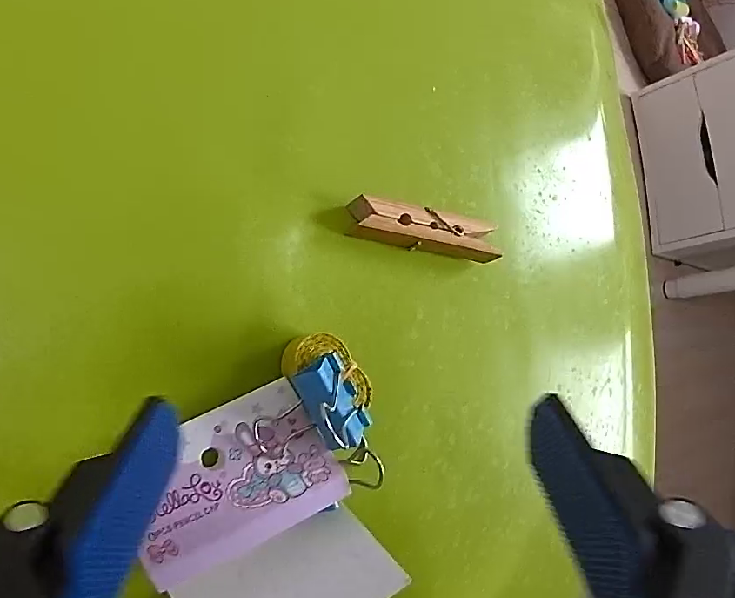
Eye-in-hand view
**depth check: the spot at pixel <732, 316> vs the spot at pixel <260, 458>, which is farther**
the spot at pixel <732, 316>

**Locate the wooden clothespin with one point. Write skip for anything that's not in the picture.**
<424, 229>

**So how far away from us is the green table seen at <90, 72> in this picture? I need it in centimeters. Write skip for anything that's not in the picture.**
14.1 centimeters

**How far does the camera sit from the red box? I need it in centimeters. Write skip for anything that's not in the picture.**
skip

**What's the length of the vector from the pink printed card seen at <246, 490> to the spot at pixel <138, 224>? I need it in centimeters. Write skip for anything that's not in the picture.**
8.2 centimeters

